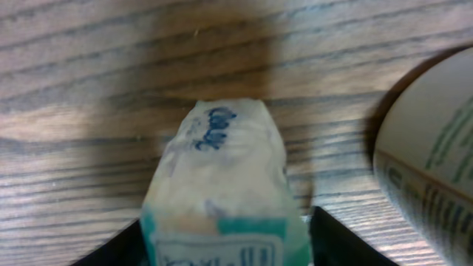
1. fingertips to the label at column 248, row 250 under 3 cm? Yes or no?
No
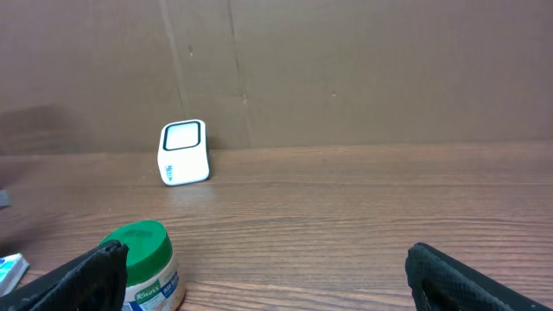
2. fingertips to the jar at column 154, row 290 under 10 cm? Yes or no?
No
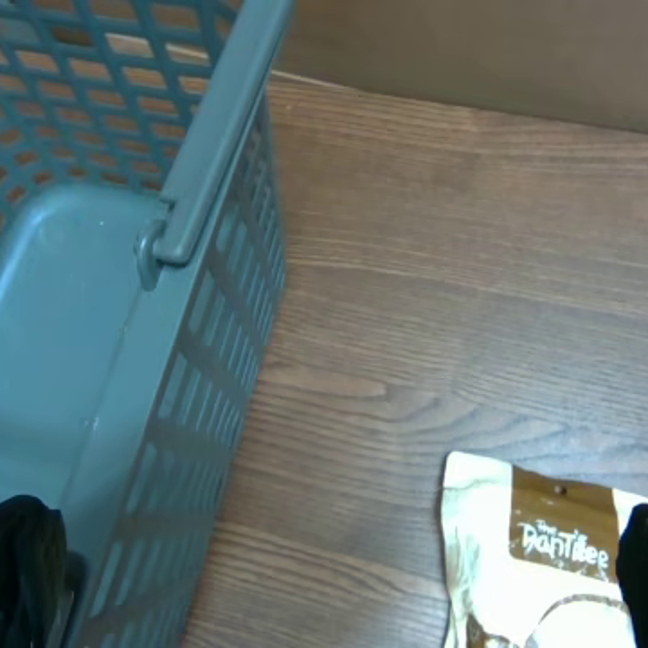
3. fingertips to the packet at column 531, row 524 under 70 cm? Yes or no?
Yes
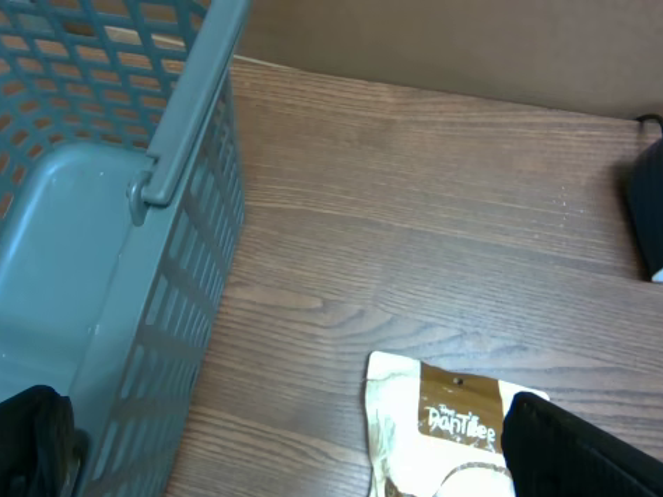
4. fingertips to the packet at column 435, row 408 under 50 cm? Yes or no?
Yes
